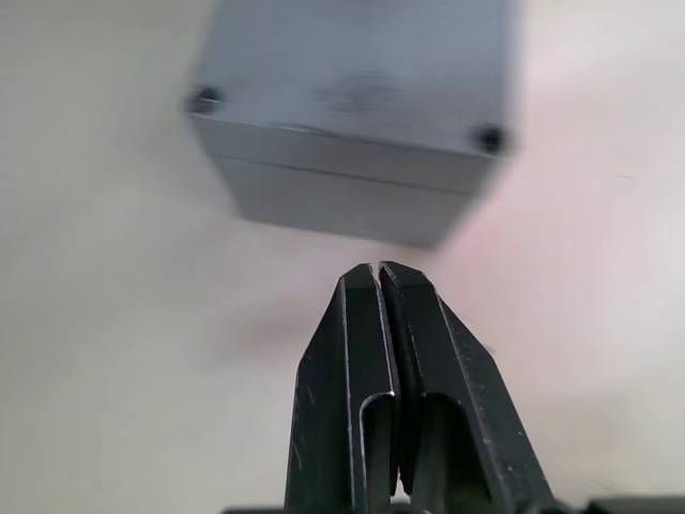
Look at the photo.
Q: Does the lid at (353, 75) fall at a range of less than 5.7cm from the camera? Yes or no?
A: no
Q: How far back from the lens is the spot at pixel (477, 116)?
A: About 9.5cm.
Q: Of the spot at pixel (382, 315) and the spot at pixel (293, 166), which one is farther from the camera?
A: The spot at pixel (293, 166), it's more distant.
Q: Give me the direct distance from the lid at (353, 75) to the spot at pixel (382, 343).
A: I get 6.4cm.
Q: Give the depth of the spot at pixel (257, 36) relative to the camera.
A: 10.2cm or so.
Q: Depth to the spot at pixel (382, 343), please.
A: Somewhere near 6.7cm.
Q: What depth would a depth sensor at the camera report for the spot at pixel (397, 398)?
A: The camera is 6.1cm from the spot at pixel (397, 398).
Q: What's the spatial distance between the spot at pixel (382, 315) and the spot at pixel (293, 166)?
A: About 5.3cm, straight-line.
